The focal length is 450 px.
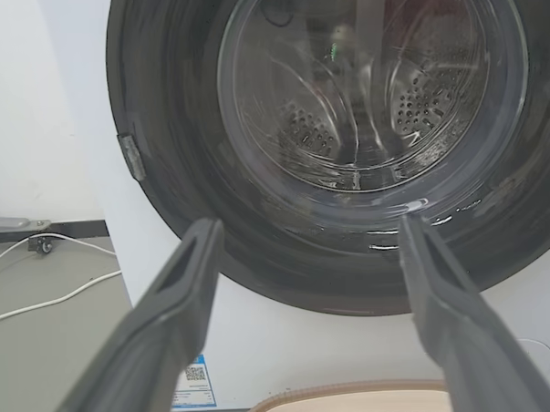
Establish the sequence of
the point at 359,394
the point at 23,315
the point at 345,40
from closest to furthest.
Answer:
the point at 345,40 < the point at 359,394 < the point at 23,315

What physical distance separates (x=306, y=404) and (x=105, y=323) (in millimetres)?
574

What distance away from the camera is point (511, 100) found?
43.3cm

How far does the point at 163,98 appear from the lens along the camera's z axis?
0.44 m

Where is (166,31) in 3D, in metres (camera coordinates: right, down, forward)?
(-0.097, -0.157, 0.411)

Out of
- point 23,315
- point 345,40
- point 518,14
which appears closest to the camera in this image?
point 518,14

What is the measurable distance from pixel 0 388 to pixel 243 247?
24.94 inches

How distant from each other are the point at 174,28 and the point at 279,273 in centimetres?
27.3

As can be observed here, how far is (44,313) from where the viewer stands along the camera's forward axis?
102.3 centimetres

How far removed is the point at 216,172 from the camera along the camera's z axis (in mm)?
476

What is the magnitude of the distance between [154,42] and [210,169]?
131mm

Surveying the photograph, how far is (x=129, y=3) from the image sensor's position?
1.301 feet

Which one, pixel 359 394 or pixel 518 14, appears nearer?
pixel 518 14

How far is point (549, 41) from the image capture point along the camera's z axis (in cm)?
38.1

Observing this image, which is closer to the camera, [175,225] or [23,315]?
[175,225]

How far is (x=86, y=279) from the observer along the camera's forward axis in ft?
3.67

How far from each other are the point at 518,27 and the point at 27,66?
41.93 inches

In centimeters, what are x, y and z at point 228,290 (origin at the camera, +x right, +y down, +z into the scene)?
(-5.8, 10.5, 56.7)

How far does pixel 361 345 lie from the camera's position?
59.4cm

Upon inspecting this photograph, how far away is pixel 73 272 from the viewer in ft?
3.79

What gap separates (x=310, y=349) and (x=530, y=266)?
30.1 cm

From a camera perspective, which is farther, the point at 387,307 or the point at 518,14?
the point at 387,307

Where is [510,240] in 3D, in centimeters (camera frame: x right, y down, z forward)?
(25.1, 3.7, 45.8)
